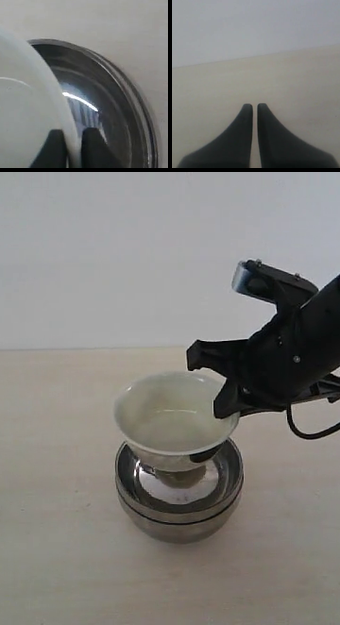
Where along the depth axis is the spot at pixel (x=162, y=15), counting from the camera? Roughly is fine. -> Around 254 mm
Where along the depth axis is the spot at pixel (x=131, y=39), counting from the camera? Roughly is fine. -> Around 262 mm
Where along the depth axis is the spot at pixel (x=59, y=2), counting from the camera? Roughly is fine. -> Around 293 mm
Where along the depth axis is the spot at pixel (x=55, y=32), counting from the camera? Roughly is fine. -> Around 291 mm
Where along the depth axis is the spot at pixel (x=11, y=6), counting from the camera? Roughly is fine. -> Around 314 mm
Where along the depth axis is the spot at pixel (x=157, y=88), counting from the camera? Roughly is fine. -> Around 250 mm
